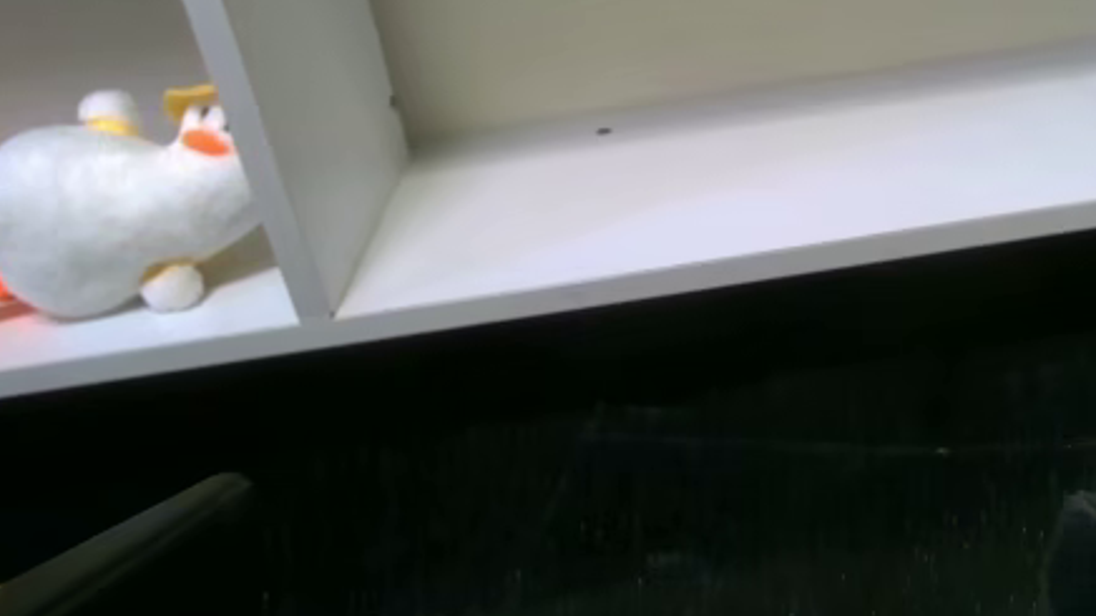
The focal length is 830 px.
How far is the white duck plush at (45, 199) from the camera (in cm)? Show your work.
True size ≈ 7.4 cm
Edges: (35, 128), (63, 314)
Apparent size = √((63 - 35)² + (314 - 128)²) = 188 px
Depth = focal length × true size / apparent size = 830 × 7.4 / 188 = 32.7 cm
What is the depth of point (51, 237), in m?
0.311
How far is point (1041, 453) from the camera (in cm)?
31.9
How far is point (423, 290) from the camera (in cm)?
32.4
